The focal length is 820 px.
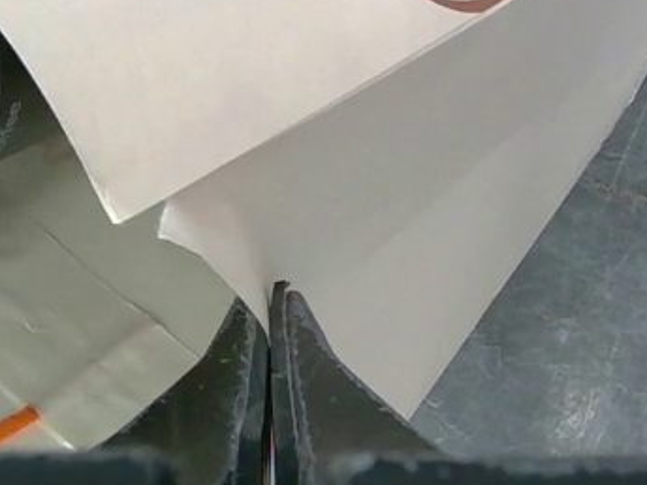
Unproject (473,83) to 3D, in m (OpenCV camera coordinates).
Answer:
(0.031, -0.034, 0.172)

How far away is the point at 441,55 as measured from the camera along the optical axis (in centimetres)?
15.6

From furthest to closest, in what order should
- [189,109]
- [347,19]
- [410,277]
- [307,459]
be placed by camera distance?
[410,277] > [347,19] > [189,109] > [307,459]

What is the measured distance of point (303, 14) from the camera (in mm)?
140

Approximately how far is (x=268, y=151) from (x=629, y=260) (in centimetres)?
25.2

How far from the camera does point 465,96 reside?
0.171 m

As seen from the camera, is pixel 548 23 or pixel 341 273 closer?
pixel 341 273

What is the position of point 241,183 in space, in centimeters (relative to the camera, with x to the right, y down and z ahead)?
(-1.3, -1.0, 12.8)

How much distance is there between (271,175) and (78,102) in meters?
0.034

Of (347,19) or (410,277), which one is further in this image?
(410,277)

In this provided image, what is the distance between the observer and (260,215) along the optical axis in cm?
13.4

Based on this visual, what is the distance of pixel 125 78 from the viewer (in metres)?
0.119

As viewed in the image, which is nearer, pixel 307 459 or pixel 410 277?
pixel 307 459

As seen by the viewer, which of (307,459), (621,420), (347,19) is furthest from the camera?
(621,420)

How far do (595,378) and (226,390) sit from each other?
10.91 inches

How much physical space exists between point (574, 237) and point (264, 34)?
244 mm

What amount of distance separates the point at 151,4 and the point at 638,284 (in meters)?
0.271

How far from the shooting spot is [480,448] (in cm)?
34.9

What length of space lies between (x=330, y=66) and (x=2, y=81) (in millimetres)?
77

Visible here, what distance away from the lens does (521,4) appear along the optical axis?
17.2cm

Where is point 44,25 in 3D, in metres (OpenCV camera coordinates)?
(-0.041, -0.032, 0.116)

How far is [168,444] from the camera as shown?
3.12 inches

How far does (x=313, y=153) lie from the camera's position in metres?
0.139
